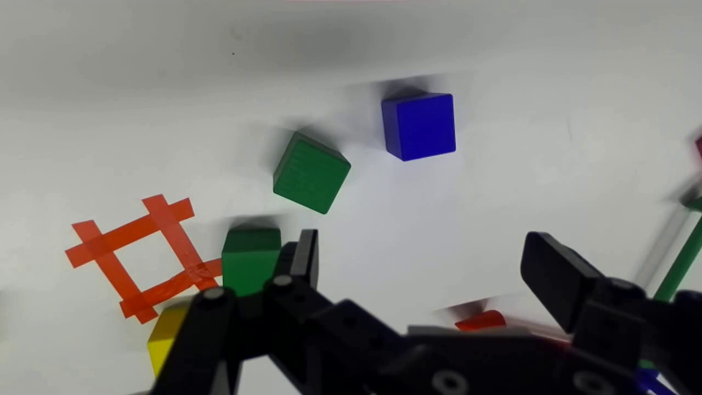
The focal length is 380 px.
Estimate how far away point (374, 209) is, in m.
0.380
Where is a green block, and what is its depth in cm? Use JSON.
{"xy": [311, 173], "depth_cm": 30.6}
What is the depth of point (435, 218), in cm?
39.6
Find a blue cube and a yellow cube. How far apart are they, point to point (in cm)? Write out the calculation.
Blue cube: at (419, 127), depth: about 31.3 cm
Yellow cube: at (162, 337), depth: about 32.6 cm
Gap across the image: about 28.5 cm
Depth gap = 32.6 - 31.3 = 1.3 cm
Distance = sqrt(gap across the image^2 + depth gap^2) = sqrt(28.5^2 + 1.3^2) = 28.5 cm
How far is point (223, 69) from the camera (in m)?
0.318
